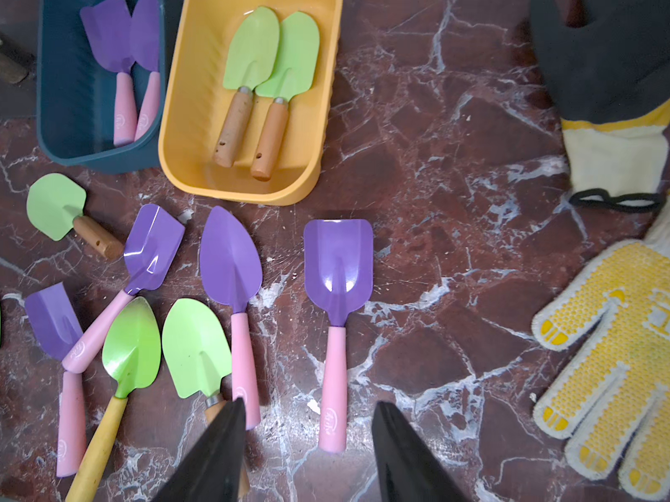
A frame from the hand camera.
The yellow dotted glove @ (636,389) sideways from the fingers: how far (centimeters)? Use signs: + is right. 26.8
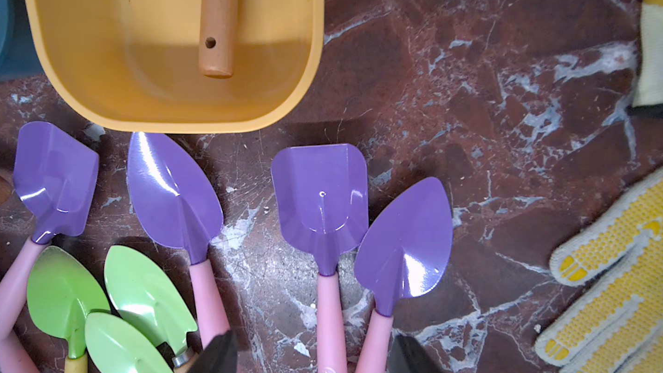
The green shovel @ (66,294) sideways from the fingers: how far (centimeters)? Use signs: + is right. -22.5
